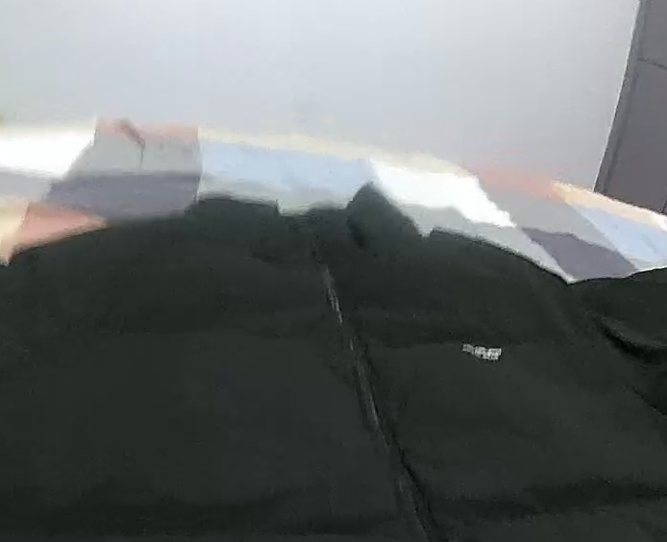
3D distance between the spot at (522,110) and the spot at (134,251): 184.1 centimetres.
estimated depth of the spot at (134,251): 43.4 centimetres.
camera-nearest of the spot at (545,256) and the spot at (125,267): The spot at (125,267).
the spot at (125,267) ↔ the spot at (19,209) distance: 26.2 centimetres.
